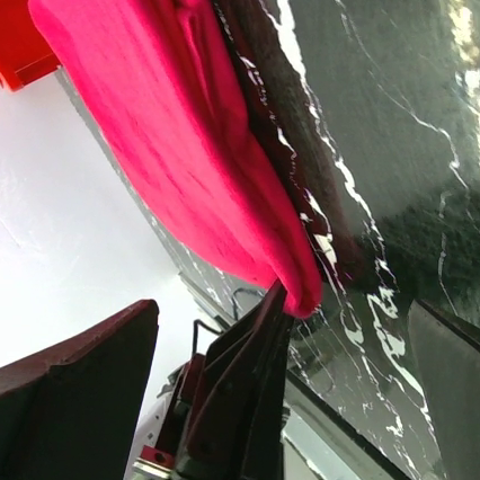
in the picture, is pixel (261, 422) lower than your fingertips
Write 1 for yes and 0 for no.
1
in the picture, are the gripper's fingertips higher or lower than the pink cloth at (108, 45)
lower
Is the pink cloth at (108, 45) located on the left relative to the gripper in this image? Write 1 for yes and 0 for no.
1
